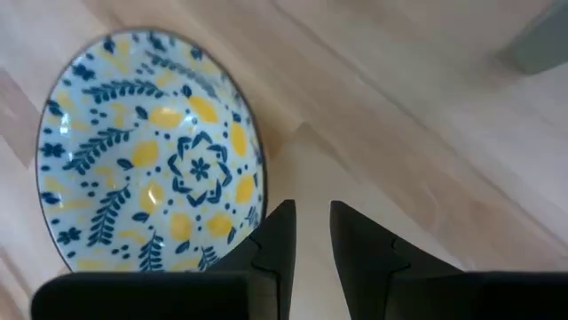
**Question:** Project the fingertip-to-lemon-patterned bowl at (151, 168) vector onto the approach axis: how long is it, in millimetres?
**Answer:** 58

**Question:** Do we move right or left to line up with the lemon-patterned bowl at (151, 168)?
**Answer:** left

